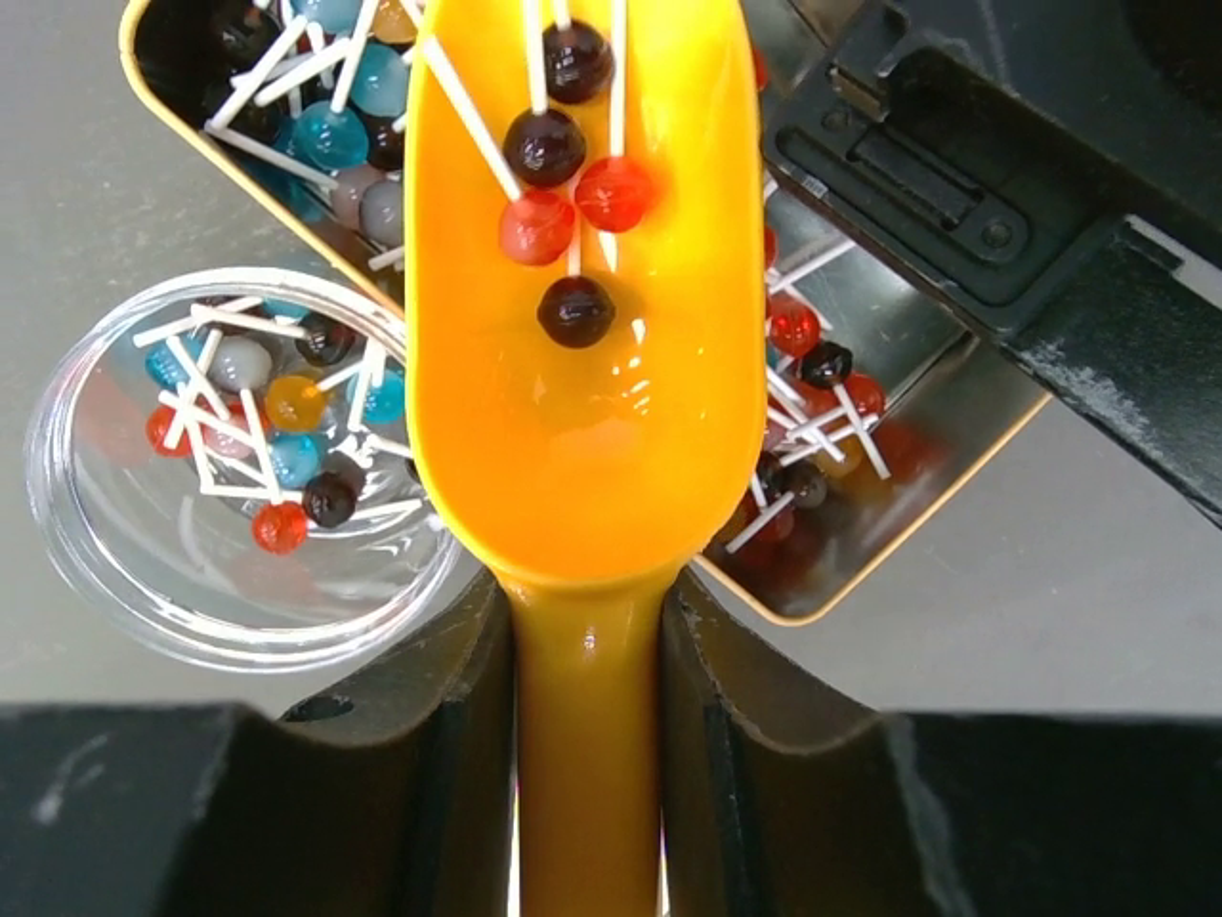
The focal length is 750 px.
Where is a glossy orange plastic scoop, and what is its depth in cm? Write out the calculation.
Pixel: (592, 467)
Endpoints: (419, 462), (755, 456)
Size in pixels = √((755 - 419)² + (462 - 456)²) = 336 px
Actual size ≈ 5.3 cm
Depth = focal length · actual size / size in pixels = 750 · 5.3 / 336 = 11.8 cm
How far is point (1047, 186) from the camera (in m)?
0.103
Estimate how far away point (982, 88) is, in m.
0.092
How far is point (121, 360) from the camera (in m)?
0.189
